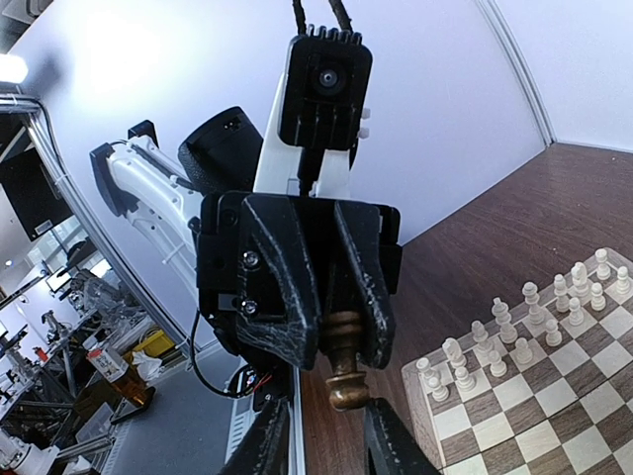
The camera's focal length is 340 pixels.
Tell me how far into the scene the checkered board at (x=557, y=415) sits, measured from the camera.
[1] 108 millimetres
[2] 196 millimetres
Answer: [2] 196 millimetres
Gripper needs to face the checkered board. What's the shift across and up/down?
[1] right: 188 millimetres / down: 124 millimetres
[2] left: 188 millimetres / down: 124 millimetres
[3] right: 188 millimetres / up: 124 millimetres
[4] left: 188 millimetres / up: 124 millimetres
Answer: [1] right: 188 millimetres / down: 124 millimetres
